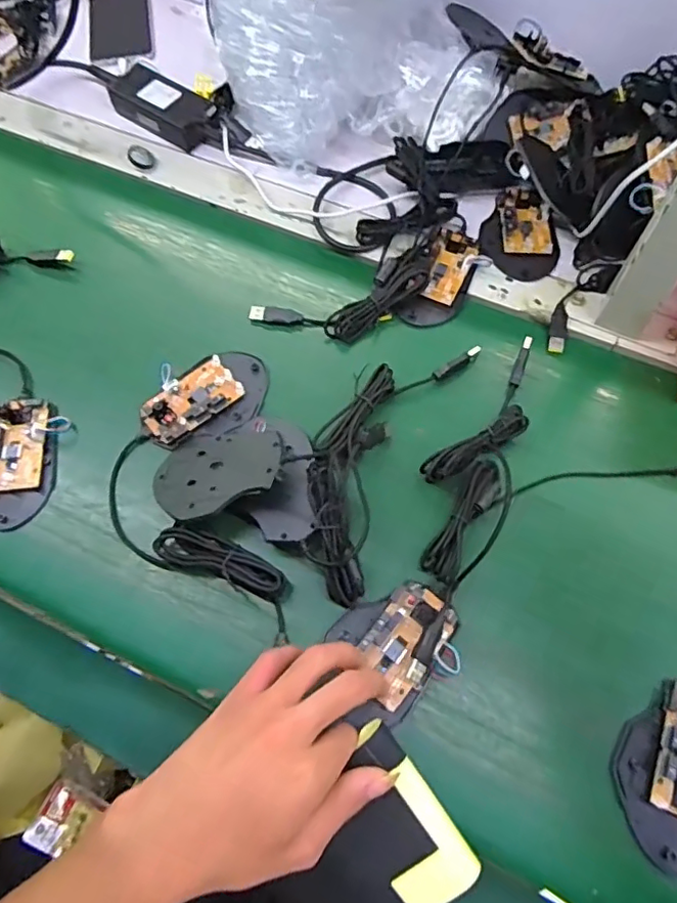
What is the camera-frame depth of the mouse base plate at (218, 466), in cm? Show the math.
Opposite edges: (154, 498), (285, 445)
Actual span parallel to the image plane ≈ 10.5 cm
Apparent span = √((285 − 154)² + (498 − 445)²) = 141 px
Focal length ≈ 580 px
Distance = focal length × actual span ÷ apparent span = 580 × 10.5 ÷ 141 = 43.2 cm
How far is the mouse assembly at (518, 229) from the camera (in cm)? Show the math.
Opposite edges: (520, 186), (520, 282)
Actual span parallel to the image plane ≈ 9.3 cm
Apparent span = 282 − 186 = 96 px
Distance = focal length × actual span ÷ apparent span = 580 × 9.3 ÷ 96 = 56.2 cm
